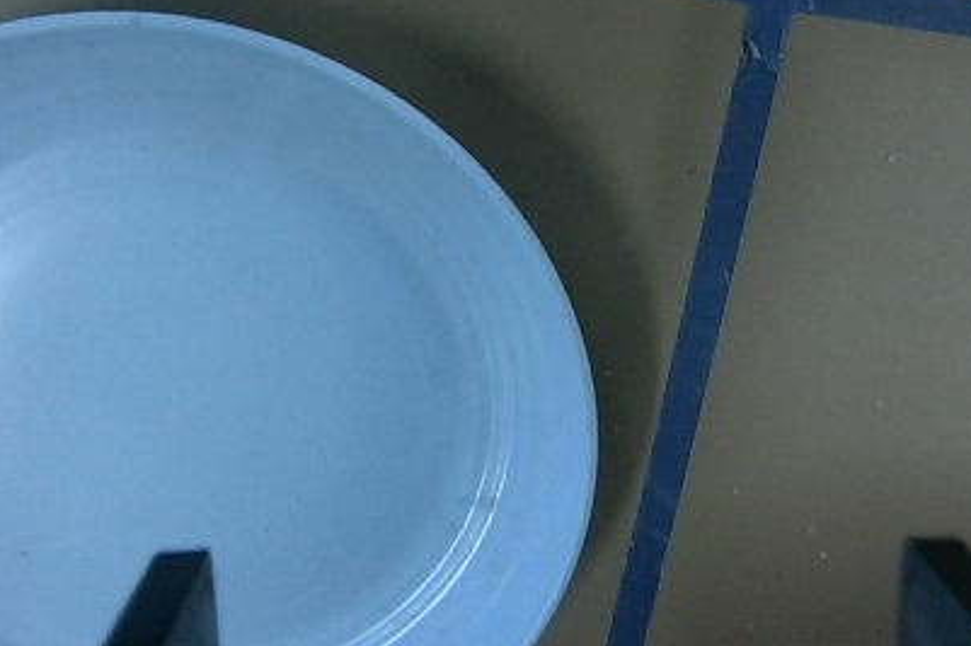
Query: How far is it from the fingertips to the light blue plate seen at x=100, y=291?
Result: 14.2 cm
